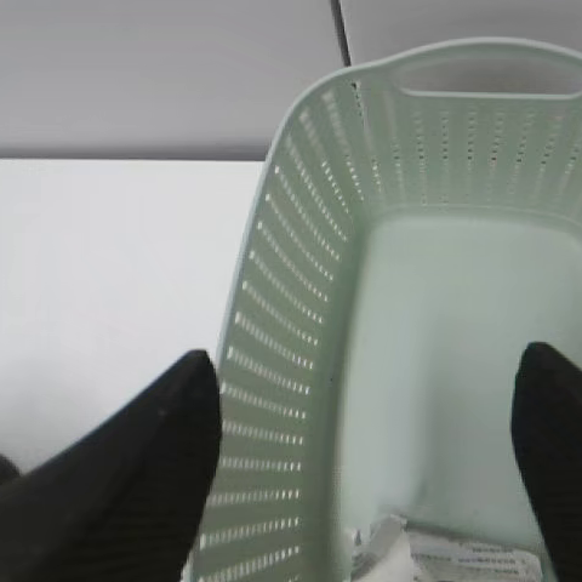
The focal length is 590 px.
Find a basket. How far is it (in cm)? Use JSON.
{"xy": [437, 229], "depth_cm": 27.7}
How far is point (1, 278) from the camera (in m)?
0.294
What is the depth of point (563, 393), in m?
0.097
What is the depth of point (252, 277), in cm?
19.5
